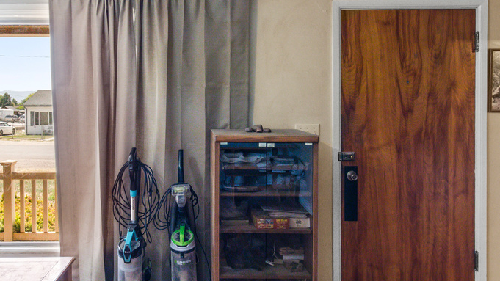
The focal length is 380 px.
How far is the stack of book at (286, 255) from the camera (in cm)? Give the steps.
Endpoints: (273, 255), (304, 253)
Physical size ≈ 18.2 cm
Apparent size = sqrt((304 - 273)^2 + (255 - 253)^2) = 31 px
Depth = focal length * physical size / apparent size = 380 * 18.2 / 31 = 223.1 cm
